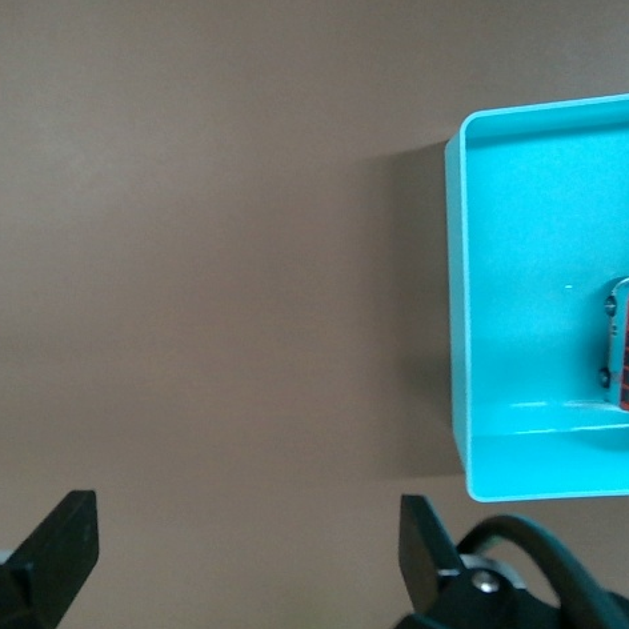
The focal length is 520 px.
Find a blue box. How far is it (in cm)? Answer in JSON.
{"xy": [575, 195], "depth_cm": 47.0}
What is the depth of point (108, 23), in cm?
47.2
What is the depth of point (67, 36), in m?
0.478
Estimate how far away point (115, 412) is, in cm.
56.5
